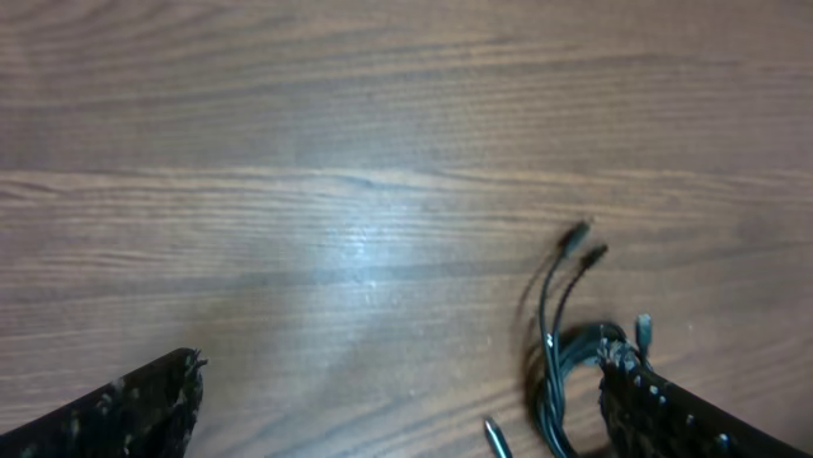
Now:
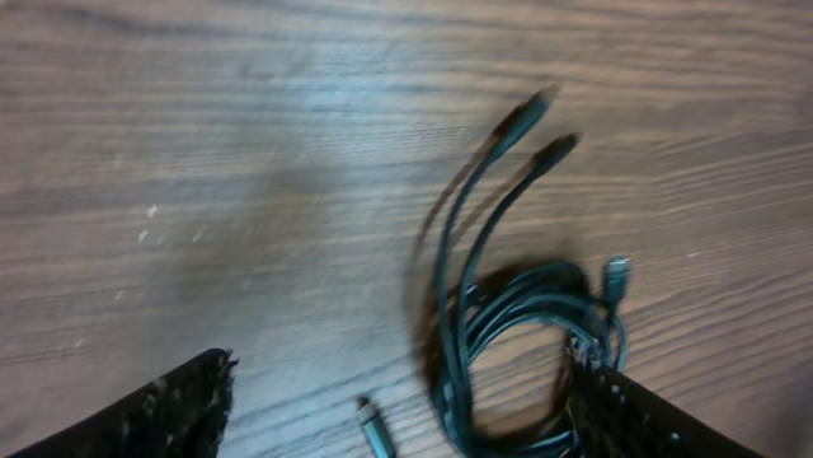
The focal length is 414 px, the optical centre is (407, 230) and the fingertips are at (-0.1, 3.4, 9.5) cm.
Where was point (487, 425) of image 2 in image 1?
[571, 444]
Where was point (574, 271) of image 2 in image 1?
[616, 330]
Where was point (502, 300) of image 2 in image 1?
[572, 347]
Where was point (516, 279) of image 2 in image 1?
[582, 332]
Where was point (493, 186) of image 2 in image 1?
[559, 276]
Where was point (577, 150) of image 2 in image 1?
[607, 255]
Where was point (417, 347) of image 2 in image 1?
[520, 381]
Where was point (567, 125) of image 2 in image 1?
[599, 240]
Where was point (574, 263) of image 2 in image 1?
[614, 326]
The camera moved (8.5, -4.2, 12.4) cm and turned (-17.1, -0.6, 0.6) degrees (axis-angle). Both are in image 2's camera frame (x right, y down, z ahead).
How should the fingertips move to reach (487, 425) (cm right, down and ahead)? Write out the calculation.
In image 1: (571, 444)
Lens distortion: small
Without the rotation = (571, 444) rotated by (17.1, 0.6, -0.6) degrees = (561, 304)
Parallax in y = 304 - 425 = -121 px
Pixels from centre = 304 - 230 = 74 px
Depth = (focal length * move down - pixels from centre * move ahead) / parallax = (414 * (-4.2) - 74 * 12.4) / (-121) = (-1738.8 - 917.6) / (-121) = -2656.4 / (-121) = 22.0 cm
Right of the camera = (x - centre x) * depth / focal length = (487 - 407) * 22.0 / 414 = 4.3 cm
Down from the camera = (y - centre y) * depth / focal length = (425 - 230) * 22.0 / 414 = 10.4 cm
Offset = (right, down, depth) - fingertips = (4.3, 10.4, 22.0) - (-0.1, 3.4, 9.5) = (4.4, 7.0, 12.5) cm
If I closed now, would that point be between the fingertips? no
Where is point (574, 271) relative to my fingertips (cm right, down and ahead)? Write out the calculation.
In image 1: (616, 330)
Lens distortion: small
Without the rotation = (616, 330) rotated by (17.1, 0.6, -0.6) degrees = (616, 203)
Parallax in y = 203 - 271 = -68 px
Pixels from centre = 203 - 230 = -27 px
Depth = (focal length * move down - pixels from centre * move ahead) / parallax = (414 * (-4.2) - (-27) * 12.4) / (-68) = (-1738.8 - (-334.8)) / (-68) = -1404 / (-68) = 20.6 cm
Right of the camera = (x - centre x) * depth / focal length = (574 - 407) * 20.6 / 414 = 8.3 cm
Down from the camera = (y - centre y) * depth / focal length = (271 - 230) * 20.6 / 414 = 2.0 cm
Offset = (right, down, depth) - fingertips = (8.3, 2.0, 20.6) - (-0.1, 3.4, 9.5) = (8.4, -1.4, 11.1) cm
If I closed now, would that point be between the fingertips? no
